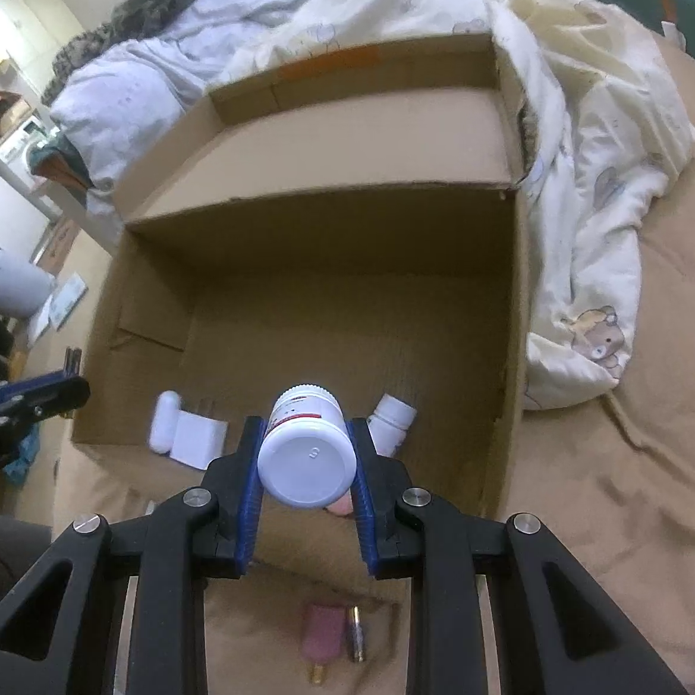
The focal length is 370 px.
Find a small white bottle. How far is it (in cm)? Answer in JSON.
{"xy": [391, 415], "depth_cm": 21.3}
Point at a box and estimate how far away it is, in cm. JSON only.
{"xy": [340, 258], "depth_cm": 25.6}
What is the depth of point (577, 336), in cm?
19.8
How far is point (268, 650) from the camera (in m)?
0.187
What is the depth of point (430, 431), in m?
0.221
